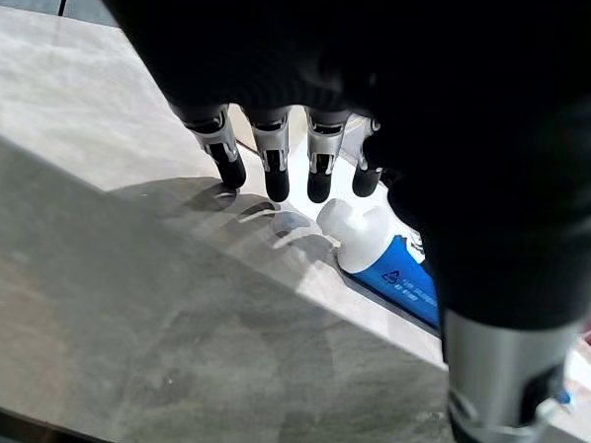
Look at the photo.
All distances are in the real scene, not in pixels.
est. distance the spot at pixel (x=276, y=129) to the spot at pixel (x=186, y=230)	6 cm
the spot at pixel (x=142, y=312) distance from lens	13 cm
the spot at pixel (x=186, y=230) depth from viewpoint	12 cm
